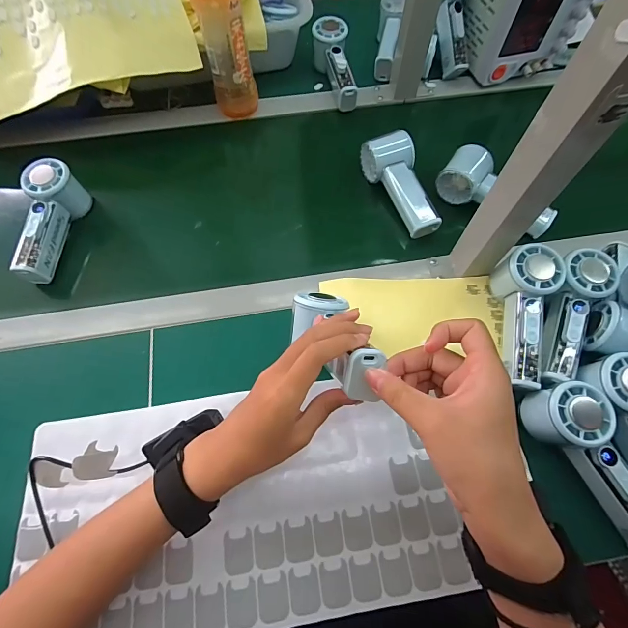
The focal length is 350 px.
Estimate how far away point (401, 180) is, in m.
0.444
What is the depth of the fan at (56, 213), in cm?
44.1
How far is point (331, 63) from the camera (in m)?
0.545
